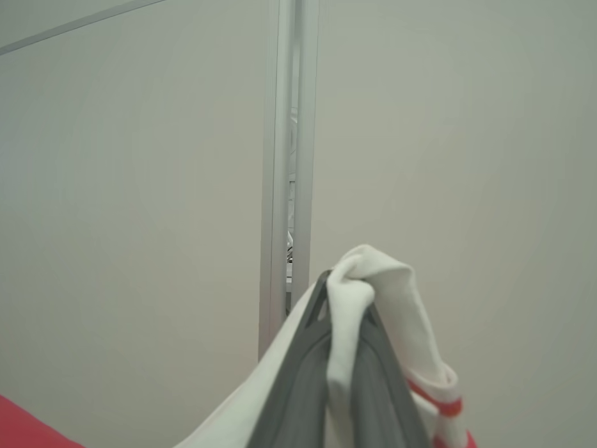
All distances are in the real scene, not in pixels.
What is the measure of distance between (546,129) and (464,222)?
0.458ft

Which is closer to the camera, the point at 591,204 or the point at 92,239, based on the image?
the point at 591,204

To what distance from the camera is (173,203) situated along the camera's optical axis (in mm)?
518

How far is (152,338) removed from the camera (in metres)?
0.543

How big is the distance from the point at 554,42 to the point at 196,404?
70.9 cm

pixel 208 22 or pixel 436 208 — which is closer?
pixel 436 208

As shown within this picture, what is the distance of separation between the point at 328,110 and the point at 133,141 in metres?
0.321

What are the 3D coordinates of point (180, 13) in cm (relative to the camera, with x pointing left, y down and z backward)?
(17.3, -30.9, -50.7)

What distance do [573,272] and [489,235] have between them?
0.321 ft

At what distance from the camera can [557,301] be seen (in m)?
0.320

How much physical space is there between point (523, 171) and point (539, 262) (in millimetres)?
110

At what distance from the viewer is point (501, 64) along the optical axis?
36.4cm

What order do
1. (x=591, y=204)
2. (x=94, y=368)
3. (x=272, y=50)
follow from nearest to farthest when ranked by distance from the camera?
(x=591, y=204), (x=272, y=50), (x=94, y=368)

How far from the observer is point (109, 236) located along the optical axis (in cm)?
57.0

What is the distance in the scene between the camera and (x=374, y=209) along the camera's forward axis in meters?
0.416

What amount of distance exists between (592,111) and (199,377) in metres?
0.642

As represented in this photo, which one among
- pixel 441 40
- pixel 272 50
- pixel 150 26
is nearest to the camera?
pixel 441 40

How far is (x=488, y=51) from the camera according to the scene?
368mm

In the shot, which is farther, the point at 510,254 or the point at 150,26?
the point at 150,26

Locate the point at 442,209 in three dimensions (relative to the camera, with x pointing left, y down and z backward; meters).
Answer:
(-0.182, -0.019, -0.387)

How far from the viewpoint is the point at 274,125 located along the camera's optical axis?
45.4 centimetres

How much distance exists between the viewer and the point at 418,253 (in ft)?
1.301

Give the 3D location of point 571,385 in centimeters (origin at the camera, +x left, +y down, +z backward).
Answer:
(-30.7, 18.1, -30.3)
